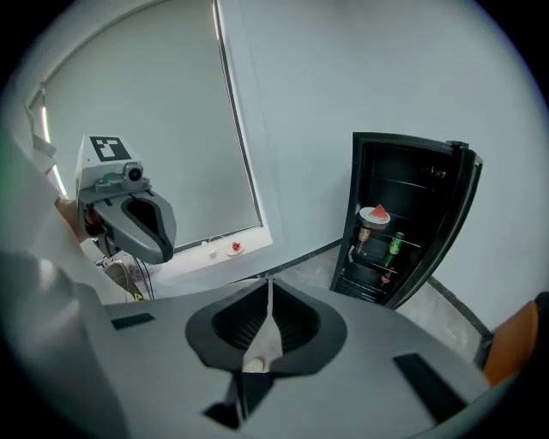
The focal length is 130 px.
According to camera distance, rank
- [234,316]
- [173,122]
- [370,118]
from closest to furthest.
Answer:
[234,316]
[173,122]
[370,118]

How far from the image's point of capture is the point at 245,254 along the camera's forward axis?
93.8 centimetres

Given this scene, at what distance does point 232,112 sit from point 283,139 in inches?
13.76

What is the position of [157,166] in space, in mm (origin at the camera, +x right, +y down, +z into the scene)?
(-731, -322, 615)

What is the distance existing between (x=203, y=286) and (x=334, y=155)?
57.82 inches

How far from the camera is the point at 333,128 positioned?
72.3 cm

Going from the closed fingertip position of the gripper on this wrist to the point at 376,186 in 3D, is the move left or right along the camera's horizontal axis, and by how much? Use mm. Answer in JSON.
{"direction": "right", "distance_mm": 576}

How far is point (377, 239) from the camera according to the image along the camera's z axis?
689 millimetres

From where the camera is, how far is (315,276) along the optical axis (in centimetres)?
103.6

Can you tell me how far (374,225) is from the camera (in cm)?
53.0

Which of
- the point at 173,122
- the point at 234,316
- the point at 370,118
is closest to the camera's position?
the point at 234,316

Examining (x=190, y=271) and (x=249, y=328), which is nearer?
(x=249, y=328)

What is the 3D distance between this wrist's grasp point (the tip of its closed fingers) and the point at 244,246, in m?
0.91

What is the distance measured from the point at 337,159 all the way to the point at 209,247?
123.7cm

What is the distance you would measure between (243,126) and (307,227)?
83.1cm

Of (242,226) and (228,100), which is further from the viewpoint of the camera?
(242,226)

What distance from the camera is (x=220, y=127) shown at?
0.64 m

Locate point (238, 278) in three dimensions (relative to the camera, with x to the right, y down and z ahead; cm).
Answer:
(-30.3, 51.1, 102.7)

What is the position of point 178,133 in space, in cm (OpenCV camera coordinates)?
(-55.8, -49.7, 57.4)

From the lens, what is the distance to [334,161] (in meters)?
0.84

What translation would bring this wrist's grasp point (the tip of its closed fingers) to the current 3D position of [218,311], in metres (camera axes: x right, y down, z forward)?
(-0.023, -0.003, -0.050)

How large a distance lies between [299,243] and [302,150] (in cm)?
71.2

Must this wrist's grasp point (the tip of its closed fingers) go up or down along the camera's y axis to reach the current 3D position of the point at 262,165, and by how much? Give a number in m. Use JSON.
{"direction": "up", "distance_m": 0.352}

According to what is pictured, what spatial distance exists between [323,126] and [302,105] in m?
0.19

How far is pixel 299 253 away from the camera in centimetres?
113.1

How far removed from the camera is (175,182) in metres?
0.70

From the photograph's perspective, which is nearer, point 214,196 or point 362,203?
point 362,203
